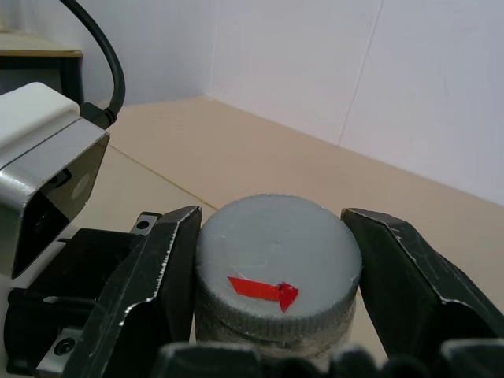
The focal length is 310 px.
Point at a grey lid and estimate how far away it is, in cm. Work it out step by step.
Pixel: (278, 264)
Endpoints: (196, 267), (361, 267)
Size in pixels = 361 - 196 = 165 px
Physical size ≈ 4.3 cm
Depth = focal length · physical size / size in pixels = 310 · 4.3 / 165 = 8.1 cm
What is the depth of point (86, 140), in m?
0.099
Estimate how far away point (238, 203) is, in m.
0.099
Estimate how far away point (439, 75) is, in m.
0.502
